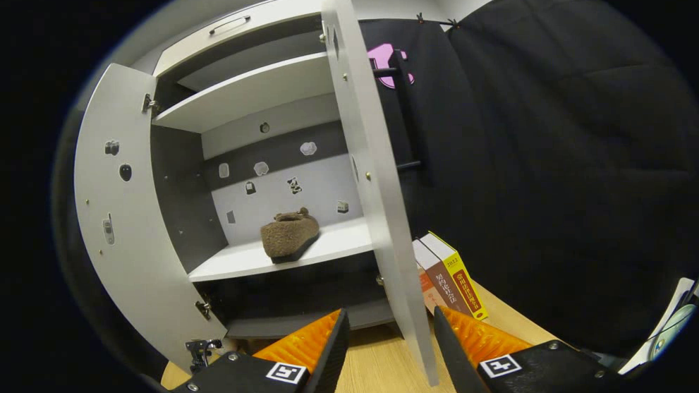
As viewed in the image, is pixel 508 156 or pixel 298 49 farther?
pixel 508 156

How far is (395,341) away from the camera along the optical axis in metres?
0.473

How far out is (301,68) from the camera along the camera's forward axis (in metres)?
0.427

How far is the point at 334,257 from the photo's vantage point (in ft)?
1.394

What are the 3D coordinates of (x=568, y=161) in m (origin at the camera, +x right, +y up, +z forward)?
(0.767, 0.156, 0.509)

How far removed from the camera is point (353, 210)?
0.724 metres

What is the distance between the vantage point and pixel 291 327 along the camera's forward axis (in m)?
0.472

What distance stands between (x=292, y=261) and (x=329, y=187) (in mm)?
342

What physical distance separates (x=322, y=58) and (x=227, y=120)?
0.413 meters

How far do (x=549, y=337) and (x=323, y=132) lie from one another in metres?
0.903

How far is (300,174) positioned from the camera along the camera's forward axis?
704 mm

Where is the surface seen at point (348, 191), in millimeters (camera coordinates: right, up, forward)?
(-5, 18, 717)

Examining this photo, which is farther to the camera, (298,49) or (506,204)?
(506,204)

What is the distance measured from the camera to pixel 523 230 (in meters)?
0.775

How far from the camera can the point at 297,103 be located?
0.661 metres

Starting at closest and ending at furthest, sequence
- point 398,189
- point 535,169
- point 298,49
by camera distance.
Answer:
point 398,189, point 298,49, point 535,169

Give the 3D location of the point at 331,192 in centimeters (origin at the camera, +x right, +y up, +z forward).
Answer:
(-5.6, 1.3, 71.5)

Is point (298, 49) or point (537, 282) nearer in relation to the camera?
point (298, 49)

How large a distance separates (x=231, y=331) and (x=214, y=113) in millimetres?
705

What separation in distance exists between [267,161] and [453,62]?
99.3 cm

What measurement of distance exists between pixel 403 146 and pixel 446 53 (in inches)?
25.23

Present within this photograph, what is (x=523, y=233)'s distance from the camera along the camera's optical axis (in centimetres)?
77.8

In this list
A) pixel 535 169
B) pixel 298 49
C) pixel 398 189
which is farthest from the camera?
pixel 535 169
